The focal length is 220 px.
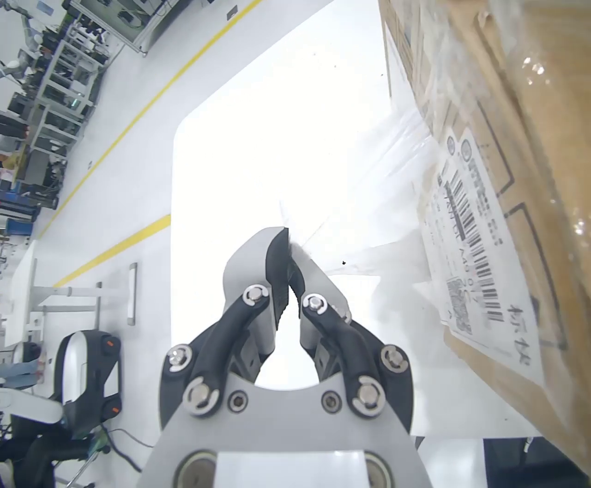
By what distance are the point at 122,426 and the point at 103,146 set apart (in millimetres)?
3070

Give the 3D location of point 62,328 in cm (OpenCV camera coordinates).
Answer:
(-257.4, 93.7, 233.0)

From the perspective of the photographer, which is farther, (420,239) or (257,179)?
(257,179)

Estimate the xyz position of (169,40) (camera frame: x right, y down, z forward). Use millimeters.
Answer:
(-1313, -2269, 2264)

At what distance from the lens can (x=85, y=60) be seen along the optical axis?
10.829 ft

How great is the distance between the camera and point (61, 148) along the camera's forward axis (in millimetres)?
3672

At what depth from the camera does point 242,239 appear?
1.144ft

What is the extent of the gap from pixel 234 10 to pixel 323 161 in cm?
232.4

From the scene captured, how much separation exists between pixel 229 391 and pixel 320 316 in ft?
0.128

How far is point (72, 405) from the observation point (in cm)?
123.4

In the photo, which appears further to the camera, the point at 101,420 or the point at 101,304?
the point at 101,304

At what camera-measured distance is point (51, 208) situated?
3516 mm

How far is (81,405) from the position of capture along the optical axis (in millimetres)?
1253

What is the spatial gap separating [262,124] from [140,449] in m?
1.988

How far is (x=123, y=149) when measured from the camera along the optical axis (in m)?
2.289

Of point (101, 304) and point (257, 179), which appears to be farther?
point (101, 304)

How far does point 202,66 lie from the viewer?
1738mm
